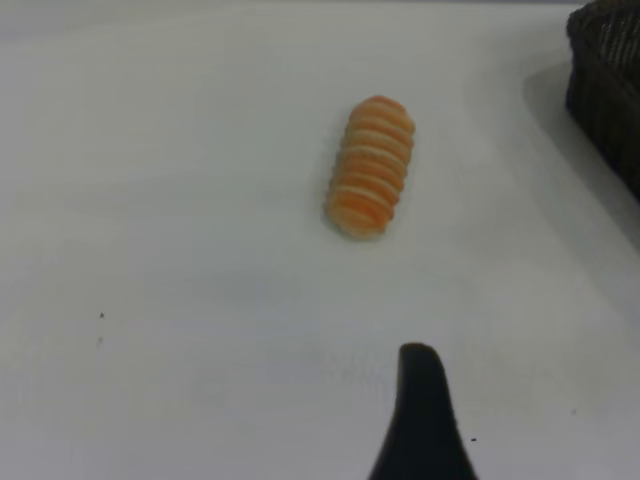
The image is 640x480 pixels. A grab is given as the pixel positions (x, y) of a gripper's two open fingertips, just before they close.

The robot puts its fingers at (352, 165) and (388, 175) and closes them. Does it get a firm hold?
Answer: No

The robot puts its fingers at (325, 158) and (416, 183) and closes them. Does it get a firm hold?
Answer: Yes

